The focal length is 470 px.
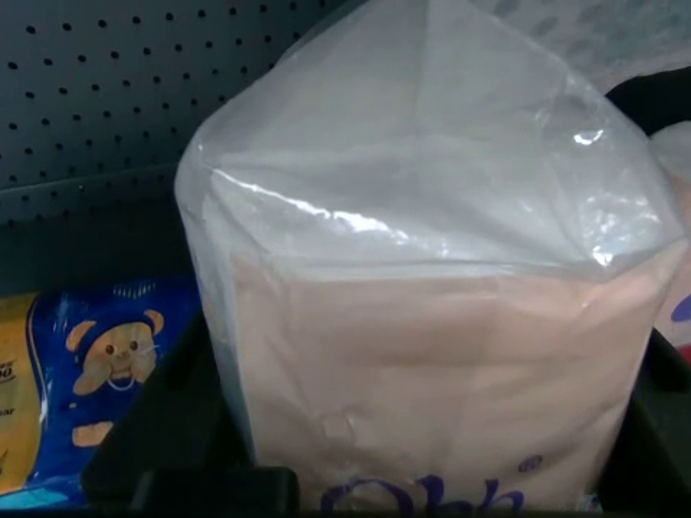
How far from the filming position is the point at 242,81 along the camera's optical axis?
445 mm

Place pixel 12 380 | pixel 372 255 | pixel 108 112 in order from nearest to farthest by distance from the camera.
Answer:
pixel 372 255 → pixel 12 380 → pixel 108 112

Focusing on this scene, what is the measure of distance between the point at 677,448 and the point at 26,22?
1.533 ft

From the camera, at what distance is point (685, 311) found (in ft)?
1.11

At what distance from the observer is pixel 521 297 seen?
65 millimetres

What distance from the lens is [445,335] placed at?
0.07 m

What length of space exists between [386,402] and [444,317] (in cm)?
1.8

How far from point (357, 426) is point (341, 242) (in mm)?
31

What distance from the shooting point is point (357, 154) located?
76mm

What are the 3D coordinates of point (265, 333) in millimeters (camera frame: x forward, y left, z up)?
(71, 12, -11)

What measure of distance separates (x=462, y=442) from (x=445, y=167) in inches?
1.76

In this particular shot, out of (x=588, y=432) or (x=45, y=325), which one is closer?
(x=588, y=432)

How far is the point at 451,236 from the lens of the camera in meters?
0.07

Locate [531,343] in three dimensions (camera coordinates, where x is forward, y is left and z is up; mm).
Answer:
(68, -27, -12)

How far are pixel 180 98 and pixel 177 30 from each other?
60 mm

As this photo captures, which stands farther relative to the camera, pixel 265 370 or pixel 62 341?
pixel 62 341

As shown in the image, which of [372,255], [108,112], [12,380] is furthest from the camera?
[108,112]

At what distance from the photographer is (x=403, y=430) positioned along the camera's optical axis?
0.250 ft

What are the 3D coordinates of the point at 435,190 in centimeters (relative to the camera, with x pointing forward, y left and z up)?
(7.2, -1.4, 1.0)

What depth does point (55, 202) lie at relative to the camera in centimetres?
48.8

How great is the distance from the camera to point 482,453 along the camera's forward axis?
0.08 meters

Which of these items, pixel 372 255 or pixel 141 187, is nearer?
pixel 372 255

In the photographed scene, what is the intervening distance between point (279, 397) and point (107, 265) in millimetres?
438
